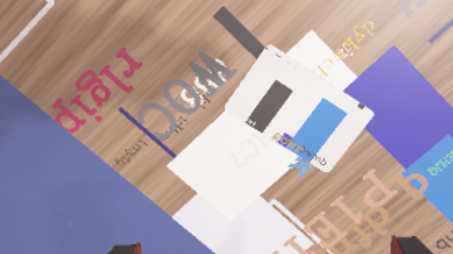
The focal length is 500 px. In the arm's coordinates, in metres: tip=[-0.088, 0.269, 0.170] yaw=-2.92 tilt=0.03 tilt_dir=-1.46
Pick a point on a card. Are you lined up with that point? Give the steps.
Card: at (297, 108)
Where the gripper would land: (262, 77)
Error right in the picture ≈ 0.023 m
Error up in the picture ≈ -0.023 m
Picture right, in the arm's axes = (cos(yaw), sin(yaw)) = (cos(-2.92), sin(-2.92)) = (-0.976, -0.220)
Picture up, in the arm's axes = (-sin(yaw), cos(yaw)) = (0.220, -0.976)
Move = error right * picture right + error up * picture up = 0.023 * (-0.976, -0.220) + (-0.023) * (0.220, -0.976) = (-0.028, 0.017) m
New position = tip + move = (-0.088, 0.269) + (-0.028, 0.017) = (-0.116, 0.286) m
Length of the move = sqrt((-0.028)^2 + 0.017^2) = 0.033 m
Lined up (within 0.02 m)? 0.033 >= 0.02, so no
